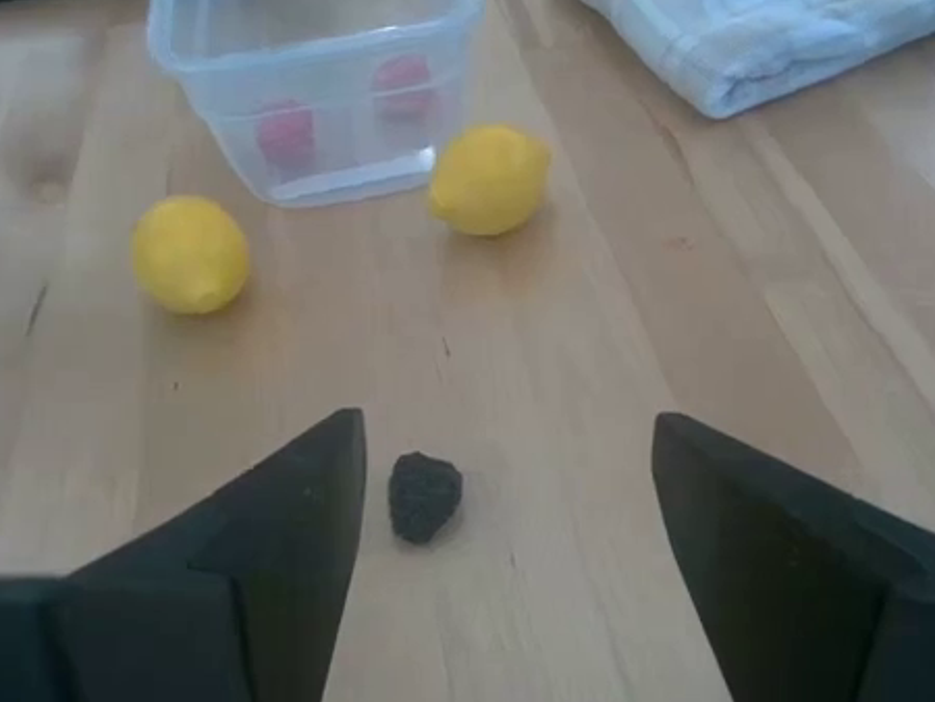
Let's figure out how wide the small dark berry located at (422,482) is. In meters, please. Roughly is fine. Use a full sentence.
Edge to edge, the small dark berry located at (422,482) spans 0.02 m.
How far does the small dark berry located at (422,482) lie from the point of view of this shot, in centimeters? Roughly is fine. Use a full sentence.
The small dark berry located at (422,482) appears at a camera distance of 21 cm.
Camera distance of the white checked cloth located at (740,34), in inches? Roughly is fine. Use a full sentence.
In camera coordinates, the white checked cloth located at (740,34) has a depth of 12 in.
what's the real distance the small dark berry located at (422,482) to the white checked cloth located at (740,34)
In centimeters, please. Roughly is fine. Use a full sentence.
The small dark berry located at (422,482) and the white checked cloth located at (740,34) sit about 24 cm from each other.
